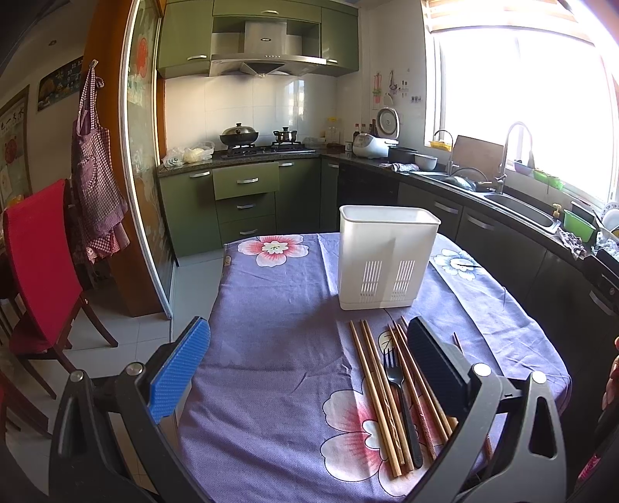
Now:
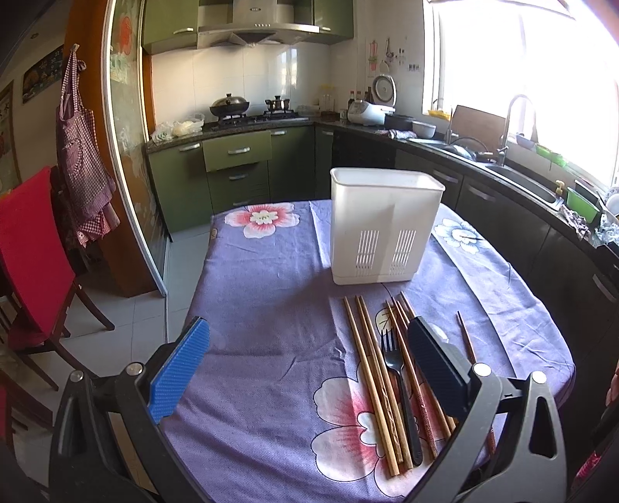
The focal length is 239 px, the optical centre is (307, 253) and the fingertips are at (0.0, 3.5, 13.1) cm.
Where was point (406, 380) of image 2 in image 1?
[406, 393]
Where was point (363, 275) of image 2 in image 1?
[367, 302]
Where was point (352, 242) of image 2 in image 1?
[358, 272]
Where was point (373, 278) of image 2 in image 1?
[376, 304]
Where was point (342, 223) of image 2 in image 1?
[350, 254]
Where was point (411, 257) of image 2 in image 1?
[410, 284]
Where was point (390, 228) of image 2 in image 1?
[391, 259]
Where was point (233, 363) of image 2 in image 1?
[249, 378]
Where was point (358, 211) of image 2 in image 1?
[363, 244]
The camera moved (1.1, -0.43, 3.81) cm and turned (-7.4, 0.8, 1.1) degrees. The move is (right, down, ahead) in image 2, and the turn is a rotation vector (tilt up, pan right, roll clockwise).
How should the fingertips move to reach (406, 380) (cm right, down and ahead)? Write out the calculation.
In image 1: (406, 393)
Lens distortion: too large to triangulate
Depth by eye ≈ 22.5 cm
Right of the camera ≈ 11.2 cm
Down from the camera ≈ 14.4 cm
Offset = (right, down, depth) - fingertips = (11.2, 14.4, 22.5) - (0.0, 3.5, 13.1) = (11.2, 10.9, 9.4) cm
Between the fingers? no
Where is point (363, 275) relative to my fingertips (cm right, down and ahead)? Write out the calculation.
In image 1: (367, 302)
Lens distortion: small
With the camera's turn undone = (367, 302) rotated by (7.4, -0.8, -1.1) degrees = (363, 269)
Disparity in y = 269 - 275 = -6 px, too small to triangulate
Depth by eye ≈ 34.1 cm
Right of the camera = (x - centre x) × depth / focal length = (363 - 307) × 34.1 / 239 = 8.0 cm
Down from the camera = (y - centre y) × depth / focal length = (275 - 253) × 34.1 / 239 = 3.1 cm
Offset = (right, down, depth) - fingertips = (8.0, 3.1, 34.1) - (0.0, 3.5, 13.1) = (8.0, -0.4, 21.0) cm
Between the fingers? no
